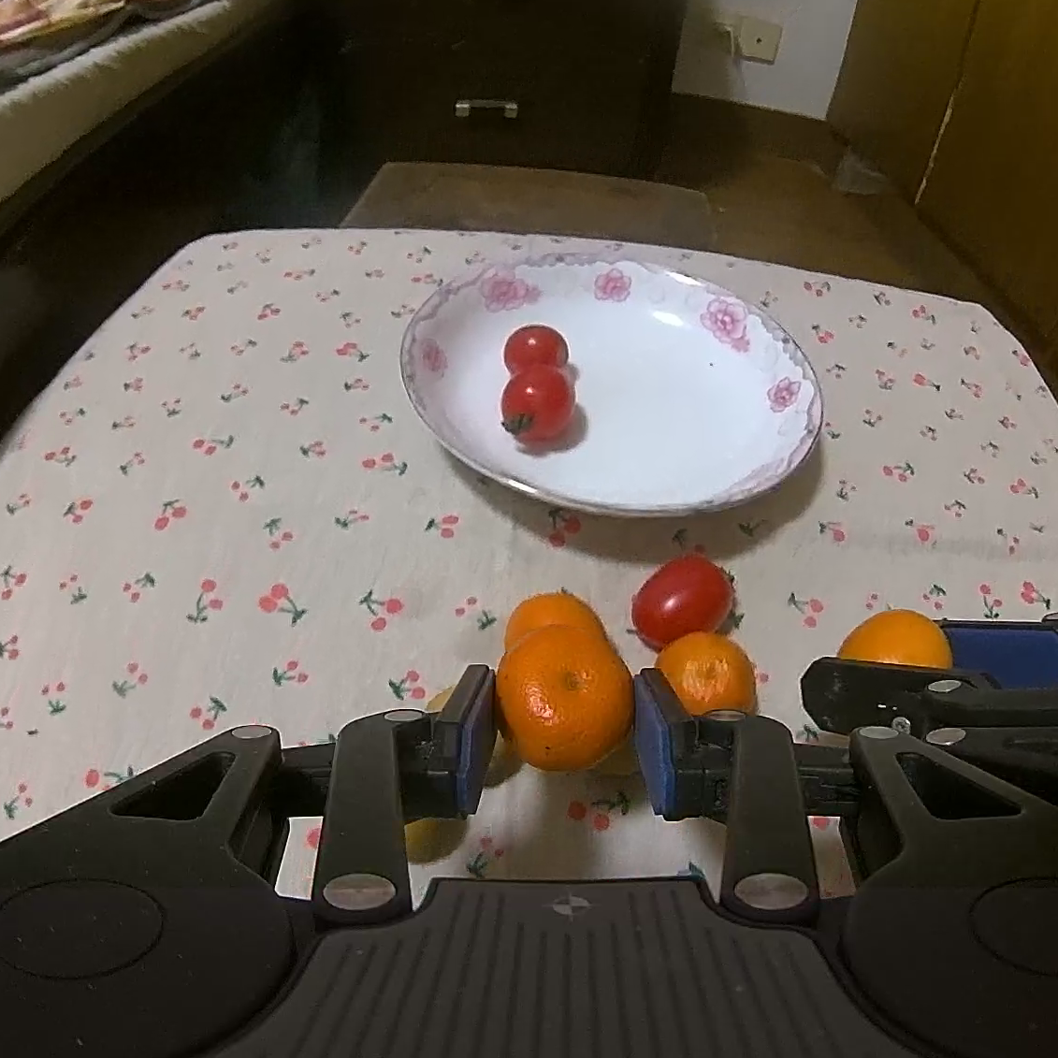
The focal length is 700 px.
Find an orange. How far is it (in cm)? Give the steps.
Pixel: (562, 696)
Endpoints: (554, 625), (579, 769)
Apparent size = sqrt((579 - 554)**2 + (769 - 625)**2) = 146 px
True size ~ 3.3 cm
Depth = focal length * true size / apparent size = 700 * 3.3 / 146 = 15.8 cm
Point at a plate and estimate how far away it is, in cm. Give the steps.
Pixel: (720, 444)
Endpoints: (400, 366), (823, 407)
Apparent size = sqrt((823 - 400)**2 + (407 - 366)**2) = 425 px
True size ~ 18.3 cm
Depth = focal length * true size / apparent size = 700 * 18.3 / 425 = 30.1 cm
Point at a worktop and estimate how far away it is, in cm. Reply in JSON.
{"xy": [105, 491], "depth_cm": 25.9}
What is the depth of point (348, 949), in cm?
5.2
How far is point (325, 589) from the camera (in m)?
0.25
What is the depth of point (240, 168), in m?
0.69
